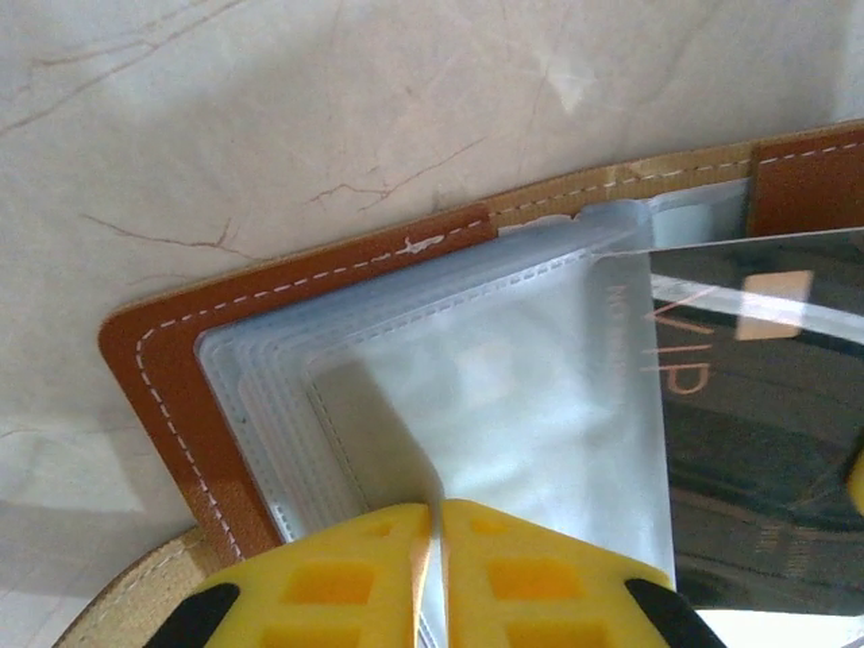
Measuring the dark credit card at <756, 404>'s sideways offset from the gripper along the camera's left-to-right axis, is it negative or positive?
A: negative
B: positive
B
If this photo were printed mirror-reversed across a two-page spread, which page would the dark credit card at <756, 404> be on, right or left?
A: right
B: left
B
